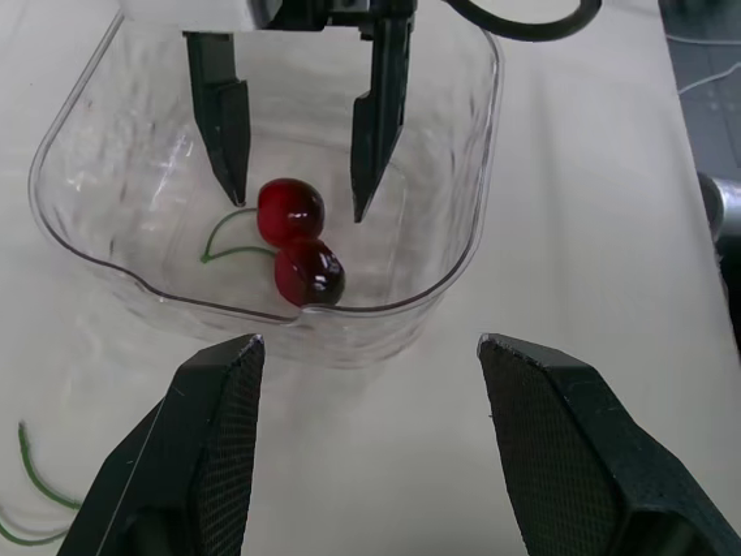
Prompt: Seen from the camera, does reaching the dark red cherry at (307, 270) from its left put the hand between the stem at (35, 481) and the dark red cherry at (307, 270)?
Response: yes

Prompt: To slide the stem at (35, 481) toward the centre of the photo, which side of it should you push on, right or left?
Response: left

